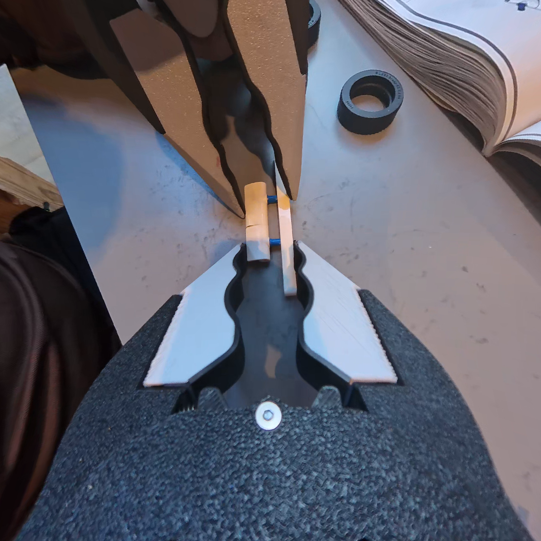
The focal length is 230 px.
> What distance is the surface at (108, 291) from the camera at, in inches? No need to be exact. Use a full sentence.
The distance from the camera to the surface at (108, 291) is 6 inches.
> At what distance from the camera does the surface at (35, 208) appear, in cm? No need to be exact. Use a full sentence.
The camera sees the surface at (35, 208) at a depth of 30 centimeters.
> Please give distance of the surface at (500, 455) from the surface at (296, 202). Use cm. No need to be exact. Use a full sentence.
The estimated distance from the surface at (296, 202) to the surface at (500, 455) is 18 centimeters.
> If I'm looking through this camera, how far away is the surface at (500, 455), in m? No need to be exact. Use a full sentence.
The estimated depth of the surface at (500, 455) from the camera is 0.12 meters.
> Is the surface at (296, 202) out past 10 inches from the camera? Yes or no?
no
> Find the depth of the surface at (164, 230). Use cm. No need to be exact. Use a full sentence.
Looking through the camera, the surface at (164, 230) is about 16 centimeters away.
